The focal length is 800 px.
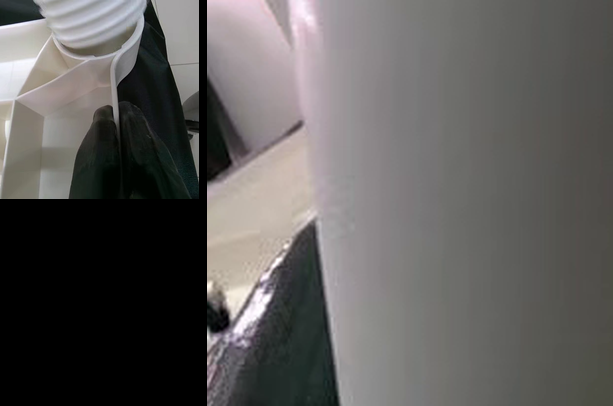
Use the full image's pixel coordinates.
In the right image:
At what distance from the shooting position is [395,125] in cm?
5.5

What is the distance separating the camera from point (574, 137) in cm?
5.1

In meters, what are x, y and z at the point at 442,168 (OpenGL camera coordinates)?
(0.002, 0.002, -0.055)

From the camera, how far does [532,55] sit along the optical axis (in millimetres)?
49

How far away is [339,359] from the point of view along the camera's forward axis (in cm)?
6.1

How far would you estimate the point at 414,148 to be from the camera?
0.055 m

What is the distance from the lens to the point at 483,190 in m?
0.054

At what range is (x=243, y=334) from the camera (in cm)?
6.8

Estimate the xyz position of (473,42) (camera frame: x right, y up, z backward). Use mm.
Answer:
(4, 10, -50)

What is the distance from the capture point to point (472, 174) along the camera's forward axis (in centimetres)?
5.4

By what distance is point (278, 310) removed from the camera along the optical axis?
6.8cm
